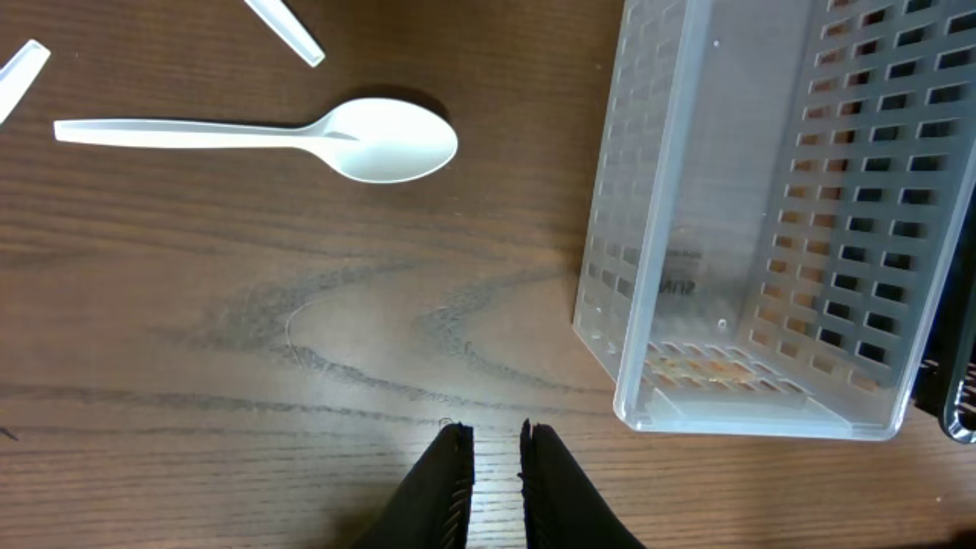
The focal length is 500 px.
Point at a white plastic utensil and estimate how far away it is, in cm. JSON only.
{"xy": [310, 52], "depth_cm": 21.7}
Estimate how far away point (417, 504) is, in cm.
6.6
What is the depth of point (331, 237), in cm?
23.5
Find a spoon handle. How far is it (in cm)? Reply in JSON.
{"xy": [150, 134], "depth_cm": 21.2}
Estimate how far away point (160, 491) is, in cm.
24.2
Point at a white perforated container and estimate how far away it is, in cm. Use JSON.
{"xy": [784, 177], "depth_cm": 26.5}
